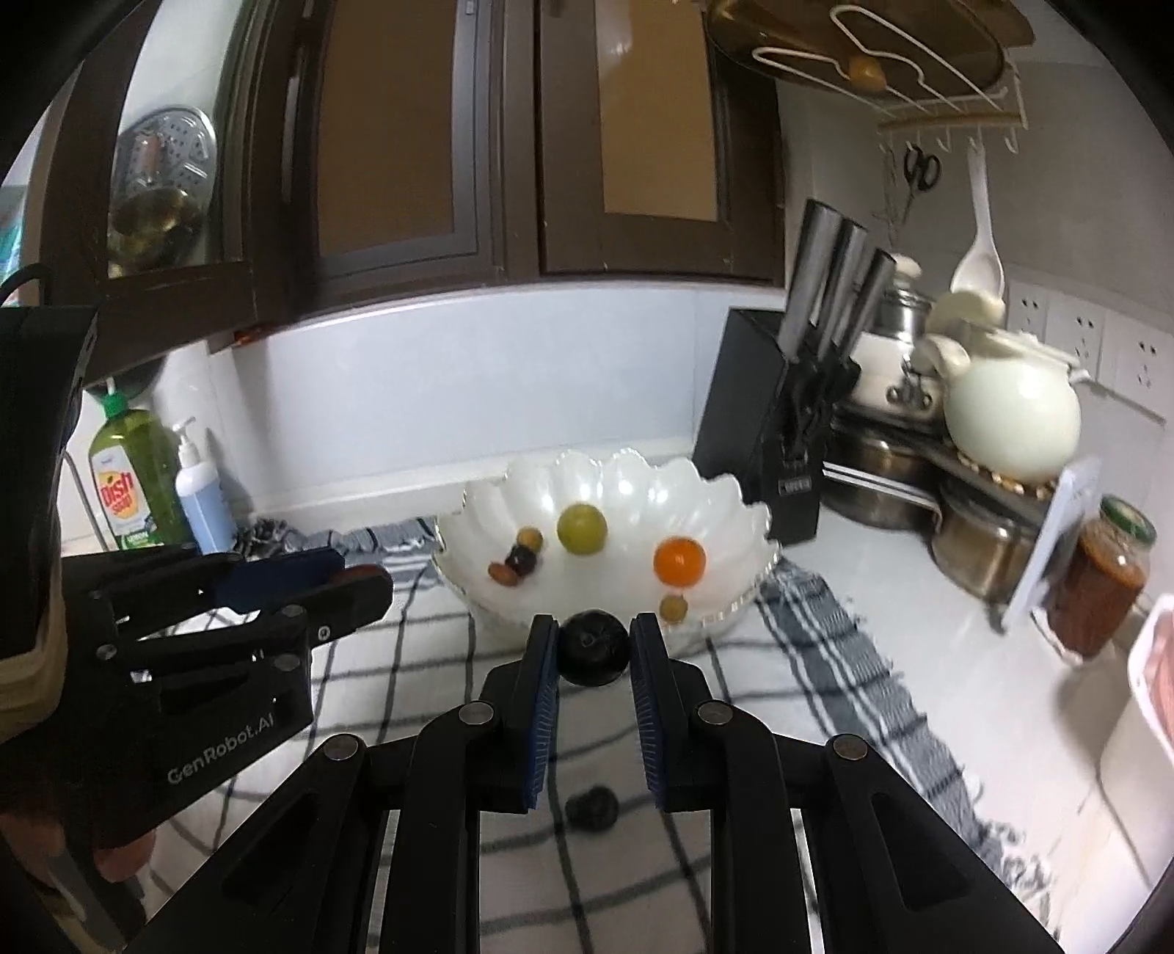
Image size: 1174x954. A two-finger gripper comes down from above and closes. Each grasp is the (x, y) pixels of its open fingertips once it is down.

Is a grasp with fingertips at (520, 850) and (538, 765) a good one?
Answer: No

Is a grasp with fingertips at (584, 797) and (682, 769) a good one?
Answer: No

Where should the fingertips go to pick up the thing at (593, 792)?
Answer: [[548, 817], [638, 811]]

